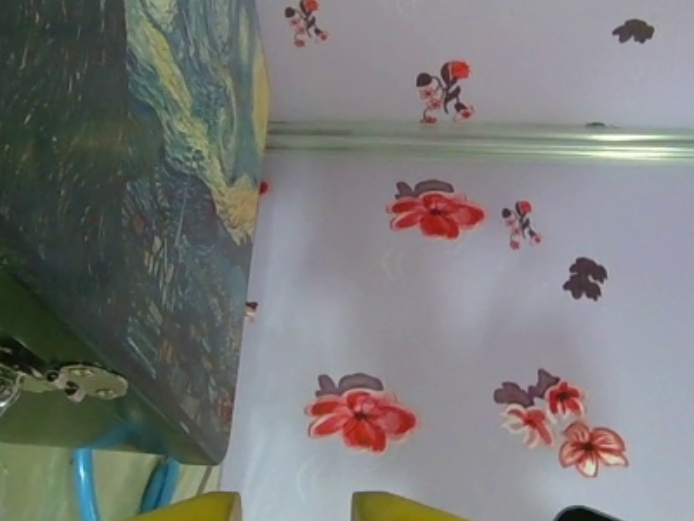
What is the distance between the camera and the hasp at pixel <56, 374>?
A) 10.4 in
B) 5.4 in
B
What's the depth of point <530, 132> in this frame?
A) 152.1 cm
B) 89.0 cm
B
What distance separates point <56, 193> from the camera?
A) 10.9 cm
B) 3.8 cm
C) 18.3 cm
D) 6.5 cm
A
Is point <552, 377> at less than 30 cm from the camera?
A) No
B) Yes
A
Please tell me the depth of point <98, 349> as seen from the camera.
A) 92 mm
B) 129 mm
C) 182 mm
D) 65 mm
B
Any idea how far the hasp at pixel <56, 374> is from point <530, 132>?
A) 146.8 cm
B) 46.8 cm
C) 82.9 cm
C
